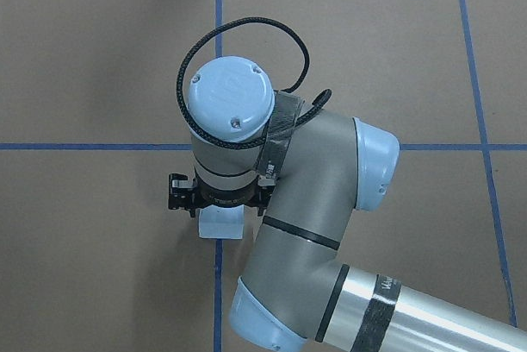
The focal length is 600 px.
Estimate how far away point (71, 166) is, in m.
0.885
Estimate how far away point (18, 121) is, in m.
0.909
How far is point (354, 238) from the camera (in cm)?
85.5
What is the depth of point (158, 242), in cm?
84.7
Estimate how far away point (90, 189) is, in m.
0.873
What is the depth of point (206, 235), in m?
0.840
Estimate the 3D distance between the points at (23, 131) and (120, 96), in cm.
15.4
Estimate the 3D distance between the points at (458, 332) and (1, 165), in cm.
67.7
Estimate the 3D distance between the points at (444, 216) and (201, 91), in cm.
49.2
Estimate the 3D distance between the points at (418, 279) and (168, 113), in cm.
44.0
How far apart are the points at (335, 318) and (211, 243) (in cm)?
35.4
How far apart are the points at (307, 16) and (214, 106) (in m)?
0.547
